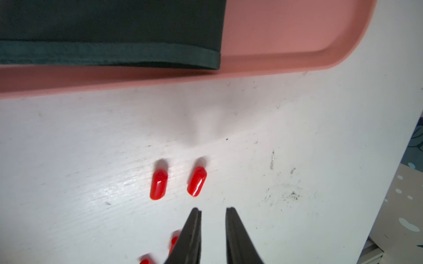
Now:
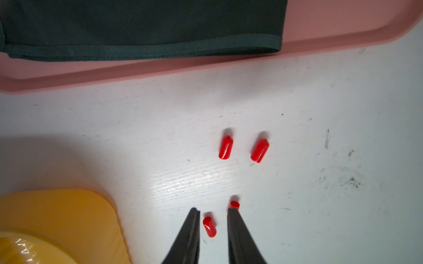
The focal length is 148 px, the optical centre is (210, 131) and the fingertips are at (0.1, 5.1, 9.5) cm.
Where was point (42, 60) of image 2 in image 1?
out of view
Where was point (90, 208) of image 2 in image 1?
out of view
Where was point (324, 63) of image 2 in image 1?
[269, 84]
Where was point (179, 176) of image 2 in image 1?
[97, 224]
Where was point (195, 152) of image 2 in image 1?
[117, 193]
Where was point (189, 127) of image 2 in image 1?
[103, 163]
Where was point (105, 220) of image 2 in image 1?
out of view
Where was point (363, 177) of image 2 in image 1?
[302, 190]
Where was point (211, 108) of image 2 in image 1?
[134, 136]
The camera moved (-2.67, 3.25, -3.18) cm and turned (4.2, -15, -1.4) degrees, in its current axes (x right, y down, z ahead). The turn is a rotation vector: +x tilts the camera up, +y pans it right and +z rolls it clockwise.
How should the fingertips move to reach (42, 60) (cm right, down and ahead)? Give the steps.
In image 1: out of view, so can't triangulate
Depth by eye ≈ 13.0 cm
Right of the camera ≈ -14.8 cm
Down from the camera ≈ -5.8 cm
Offset = (right, down, depth) − fingertips = (-14.8, -5.8, 13.0) − (0.1, 5.1, 9.5) = (-14.9, -10.9, 3.5) cm
Between the fingers? no
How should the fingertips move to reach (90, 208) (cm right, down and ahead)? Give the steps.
In image 1: out of view, so can't triangulate
Depth by eye ≈ 15.8 cm
Right of the camera ≈ -12.9 cm
Down from the camera ≈ 7.7 cm
Offset = (right, down, depth) − fingertips = (-12.9, 7.7, 15.8) − (0.1, 5.1, 9.5) = (-13.0, 2.6, 6.3) cm
Between the fingers? no
